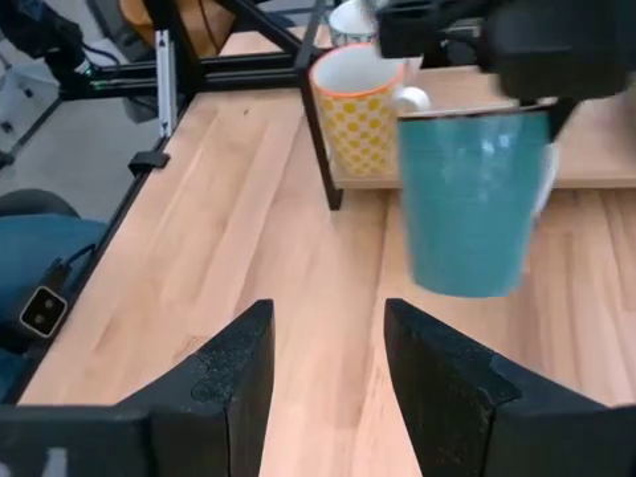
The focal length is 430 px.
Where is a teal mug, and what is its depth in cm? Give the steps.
Position in the image: (477, 164)
Opposite edges: (404, 208), (544, 199)
Apparent size = √((544 − 404)² + (208 − 199)²) = 140 px
True size ≈ 8.9 cm
Depth = focal length × true size / apparent size = 430 × 8.9 / 140 = 27.3 cm
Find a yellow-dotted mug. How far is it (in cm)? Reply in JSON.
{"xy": [363, 93], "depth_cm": 35.8}
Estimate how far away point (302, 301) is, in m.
0.43
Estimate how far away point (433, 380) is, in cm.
7.7
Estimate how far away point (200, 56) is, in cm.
69.0
